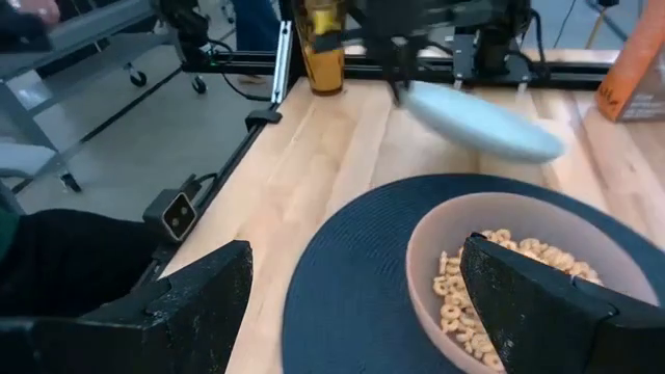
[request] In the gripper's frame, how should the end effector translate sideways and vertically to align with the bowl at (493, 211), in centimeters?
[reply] right by 14.9 centimeters / down by 7.9 centimeters
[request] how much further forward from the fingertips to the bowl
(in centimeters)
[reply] 20.3 centimeters
